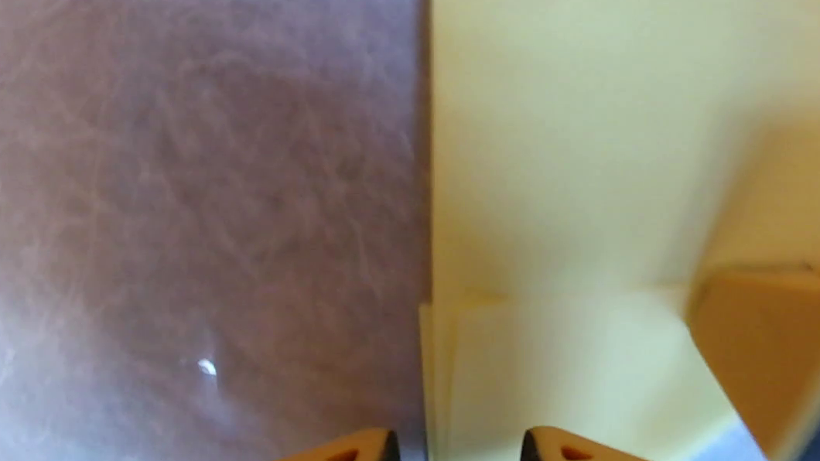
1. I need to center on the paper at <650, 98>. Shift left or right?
right
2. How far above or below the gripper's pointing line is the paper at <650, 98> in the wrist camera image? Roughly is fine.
up by 5 cm
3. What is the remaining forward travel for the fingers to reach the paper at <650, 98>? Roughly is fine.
3 cm
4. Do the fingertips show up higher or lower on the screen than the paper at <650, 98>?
lower
